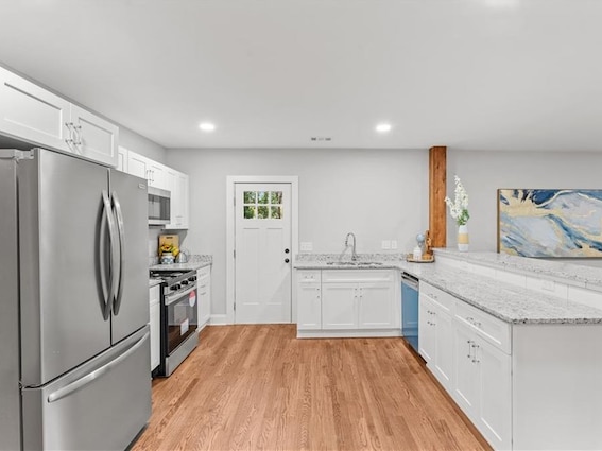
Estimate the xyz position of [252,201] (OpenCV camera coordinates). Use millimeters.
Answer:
(-682, -346, 4715)

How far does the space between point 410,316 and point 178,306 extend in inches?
97.1

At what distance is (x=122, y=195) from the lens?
2082 millimetres

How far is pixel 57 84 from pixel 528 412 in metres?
3.82

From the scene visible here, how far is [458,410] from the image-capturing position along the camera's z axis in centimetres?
242

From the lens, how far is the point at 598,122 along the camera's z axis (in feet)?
11.1

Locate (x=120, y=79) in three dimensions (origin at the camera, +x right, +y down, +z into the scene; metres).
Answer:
(-1.31, -1.07, 2.48)

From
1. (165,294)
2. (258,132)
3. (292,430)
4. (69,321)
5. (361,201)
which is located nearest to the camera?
(69,321)

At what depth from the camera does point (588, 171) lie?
4697 mm

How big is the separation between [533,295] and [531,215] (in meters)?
2.92

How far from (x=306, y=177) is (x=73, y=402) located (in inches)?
142

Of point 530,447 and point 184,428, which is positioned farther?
point 184,428

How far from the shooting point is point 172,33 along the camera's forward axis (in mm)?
1877

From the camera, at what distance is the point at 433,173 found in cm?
452

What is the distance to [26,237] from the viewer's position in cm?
154

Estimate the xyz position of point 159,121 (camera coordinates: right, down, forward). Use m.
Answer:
(-1.45, -1.07, 3.48)

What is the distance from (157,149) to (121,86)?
1.95 meters

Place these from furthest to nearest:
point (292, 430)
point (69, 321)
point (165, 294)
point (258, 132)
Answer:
point (258, 132) → point (165, 294) → point (292, 430) → point (69, 321)

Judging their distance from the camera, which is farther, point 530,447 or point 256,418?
point 256,418

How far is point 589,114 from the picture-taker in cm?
313

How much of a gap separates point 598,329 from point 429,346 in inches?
57.9

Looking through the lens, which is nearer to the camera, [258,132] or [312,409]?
[312,409]

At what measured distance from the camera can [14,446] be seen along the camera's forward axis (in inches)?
61.1
